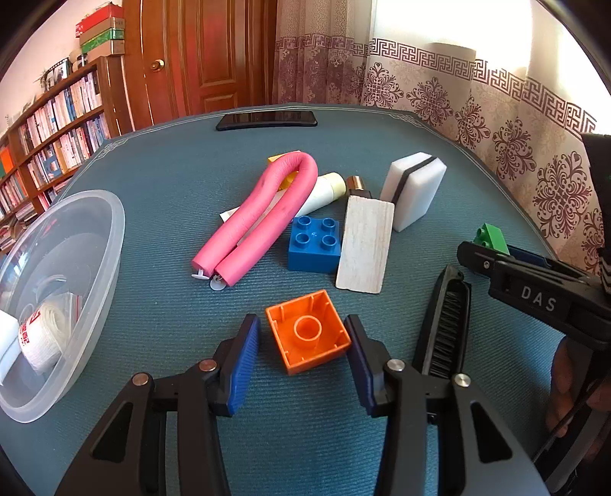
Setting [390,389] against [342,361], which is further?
[342,361]

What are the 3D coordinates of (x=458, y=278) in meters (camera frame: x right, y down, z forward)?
(0.104, 0.012, 0.130)

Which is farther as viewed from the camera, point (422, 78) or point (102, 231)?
point (422, 78)

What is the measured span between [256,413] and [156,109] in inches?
53.78

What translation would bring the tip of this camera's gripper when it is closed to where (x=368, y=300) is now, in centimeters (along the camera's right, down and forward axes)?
(4.2, -1.0, 0.8)

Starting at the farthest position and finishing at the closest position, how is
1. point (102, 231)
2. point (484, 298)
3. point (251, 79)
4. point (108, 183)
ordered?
point (251, 79)
point (108, 183)
point (102, 231)
point (484, 298)

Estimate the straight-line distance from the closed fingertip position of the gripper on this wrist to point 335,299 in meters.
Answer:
0.025

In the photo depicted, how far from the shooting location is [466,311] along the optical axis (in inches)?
4.56

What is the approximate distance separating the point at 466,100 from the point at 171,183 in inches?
21.08

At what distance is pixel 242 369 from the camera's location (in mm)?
81

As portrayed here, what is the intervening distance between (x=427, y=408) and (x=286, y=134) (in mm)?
342

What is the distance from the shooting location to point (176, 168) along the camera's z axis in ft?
0.792

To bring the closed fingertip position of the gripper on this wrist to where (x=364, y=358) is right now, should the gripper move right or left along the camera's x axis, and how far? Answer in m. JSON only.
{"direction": "right", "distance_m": 0.024}

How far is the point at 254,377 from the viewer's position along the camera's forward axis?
10.7cm

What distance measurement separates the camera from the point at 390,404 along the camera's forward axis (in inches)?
2.41

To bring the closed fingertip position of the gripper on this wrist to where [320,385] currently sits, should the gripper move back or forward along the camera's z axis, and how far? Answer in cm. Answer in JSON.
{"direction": "back", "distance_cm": 2.4}

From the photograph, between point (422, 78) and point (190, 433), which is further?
point (422, 78)

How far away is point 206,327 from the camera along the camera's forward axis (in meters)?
0.123

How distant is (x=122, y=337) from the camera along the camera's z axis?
11.2 cm

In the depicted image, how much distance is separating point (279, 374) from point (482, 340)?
134 millimetres

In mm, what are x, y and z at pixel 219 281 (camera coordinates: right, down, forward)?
(-52, 13, 142)

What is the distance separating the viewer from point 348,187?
0.191 metres

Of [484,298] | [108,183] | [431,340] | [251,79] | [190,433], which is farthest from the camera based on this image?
[251,79]

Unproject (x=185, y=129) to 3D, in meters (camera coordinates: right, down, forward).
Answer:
(-0.209, -0.236, 0.337)

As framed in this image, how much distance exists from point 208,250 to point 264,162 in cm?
15.3

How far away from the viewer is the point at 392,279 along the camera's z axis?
0.488 feet

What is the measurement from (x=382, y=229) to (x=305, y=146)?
19.1 centimetres
